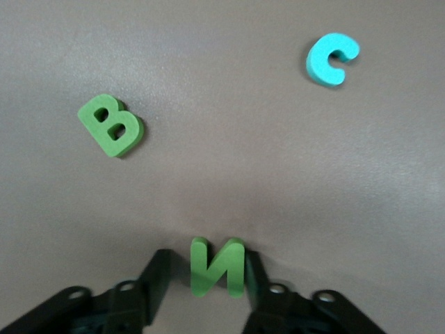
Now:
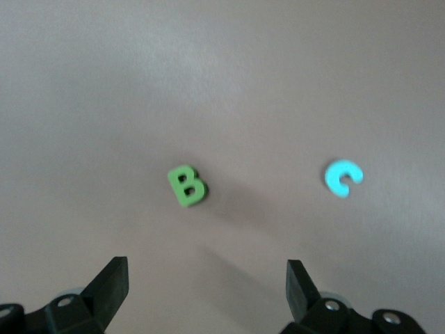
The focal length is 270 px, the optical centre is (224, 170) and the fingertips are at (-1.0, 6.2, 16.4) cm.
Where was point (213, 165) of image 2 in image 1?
[147, 87]
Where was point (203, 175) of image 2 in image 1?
[135, 105]
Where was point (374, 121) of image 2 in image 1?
out of view
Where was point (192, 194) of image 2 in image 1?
[123, 135]
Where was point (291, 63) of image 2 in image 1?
out of view
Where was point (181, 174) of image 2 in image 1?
[98, 109]
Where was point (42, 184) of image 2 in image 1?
out of view
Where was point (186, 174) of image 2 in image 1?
[106, 107]
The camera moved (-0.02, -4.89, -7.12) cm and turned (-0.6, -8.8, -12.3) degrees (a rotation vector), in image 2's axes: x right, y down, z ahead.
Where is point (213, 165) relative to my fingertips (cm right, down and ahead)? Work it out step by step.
Match in image 1: (147, 87)
Lens distortion: small
With the camera's turn undone = (147, 87) rotated by (0.6, 8.8, 12.3) degrees = (209, 76)
Shift in y = 76 - 165 = -89 px
Pixels from centre = 76 - 170 = -94 px
Depth = (focal length · move down - pixels from centre · move ahead) / shift = (270 · (-4.89) - (-94) · (-7.12)) / (-89) = (-1320.3 - 669.28) / (-89) = -1989.58 / (-89) = 22.4 cm
Right of the camera = (x - centre x) · depth / focal length = (213 - 224) · 22.4 / 270 = -0.9 cm
Down from the camera = (y - centre y) · depth / focal length = (165 - 170) · 22.4 / 270 = -0.4 cm
Offset = (right, down, depth) - fingertips = (-0.9, -0.4, 22.4) - (-1.0, 6.2, 16.4) = (0.1, -6.6, 6.0) cm
Would closing now pinch that exact spot? no
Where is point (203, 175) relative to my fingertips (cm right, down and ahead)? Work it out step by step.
Match in image 1: (135, 105)
Lens distortion: small
With the camera's turn undone = (135, 105) rotated by (0.6, 8.8, 12.3) degrees = (194, 92)
Shift in y = 92 - 175 = -83 px
Pixels from centre = 92 - 170 = -78 px
Depth = (focal length · move down - pixels from centre · move ahead) / shift = (270 · (-4.89) - (-78) · (-7.12)) / (-83) = (-1320.3 - 555.36) / (-83) = -1875.66 / (-83) = 22.6 cm
Right of the camera = (x - centre x) · depth / focal length = (203 - 224) · 22.6 / 270 = -1.8 cm
Down from the camera = (y - centre y) · depth / focal length = (175 - 170) · 22.6 / 270 = 0.4 cm
Offset = (right, down, depth) - fingertips = (-1.8, 0.4, 22.6) - (-1.0, 6.2, 16.4) = (-0.8, -5.8, 6.2) cm
Would closing now pinch that exact spot? no
